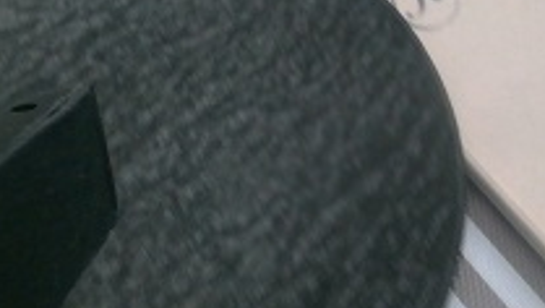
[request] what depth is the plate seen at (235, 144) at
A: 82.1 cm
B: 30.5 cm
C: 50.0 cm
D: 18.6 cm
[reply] D
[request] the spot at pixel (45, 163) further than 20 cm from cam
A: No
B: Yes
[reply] A
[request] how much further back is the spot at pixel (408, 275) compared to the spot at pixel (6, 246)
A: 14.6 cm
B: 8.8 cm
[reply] B
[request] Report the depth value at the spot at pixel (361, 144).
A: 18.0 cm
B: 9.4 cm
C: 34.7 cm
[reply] A
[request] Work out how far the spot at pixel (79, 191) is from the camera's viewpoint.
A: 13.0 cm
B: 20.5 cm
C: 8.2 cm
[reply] C
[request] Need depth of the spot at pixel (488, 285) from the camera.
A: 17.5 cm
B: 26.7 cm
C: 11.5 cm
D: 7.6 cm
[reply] A
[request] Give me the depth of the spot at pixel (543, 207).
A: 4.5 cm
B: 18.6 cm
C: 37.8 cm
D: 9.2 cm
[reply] B
